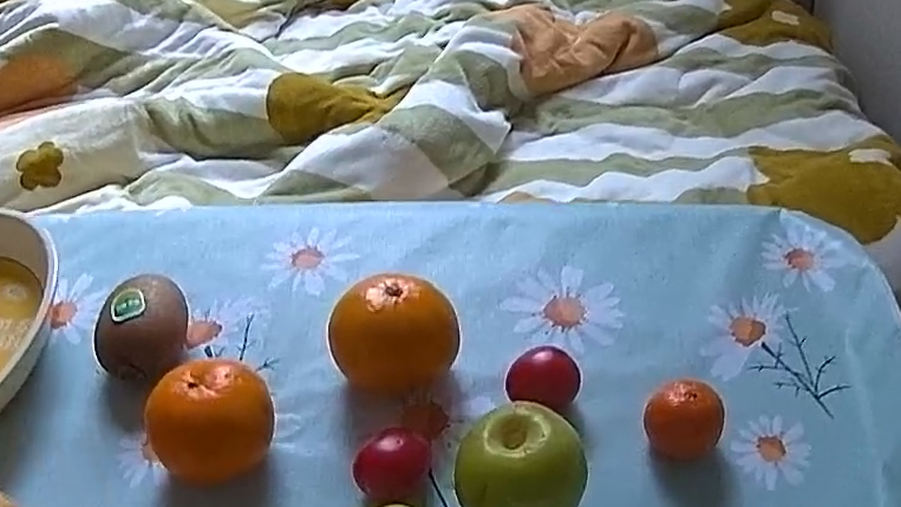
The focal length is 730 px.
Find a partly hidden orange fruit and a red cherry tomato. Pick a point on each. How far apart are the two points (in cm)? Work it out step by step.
Partly hidden orange fruit: pixel (392, 333), depth ≈ 31.0 cm
Red cherry tomato: pixel (543, 376), depth ≈ 31.5 cm
Gap across the image ≈ 6.8 cm
Depth gap = 31.5 - 31.0 = 0.5 cm
Distance = sqrt(gap across the image^2 + depth gap^2) = sqrt(6.8^2 + 0.5^2) = 6.8 cm
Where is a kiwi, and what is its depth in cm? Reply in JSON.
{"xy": [143, 317], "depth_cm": 33.4}
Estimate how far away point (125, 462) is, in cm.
31.7
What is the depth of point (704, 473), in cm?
30.1
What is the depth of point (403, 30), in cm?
99.7
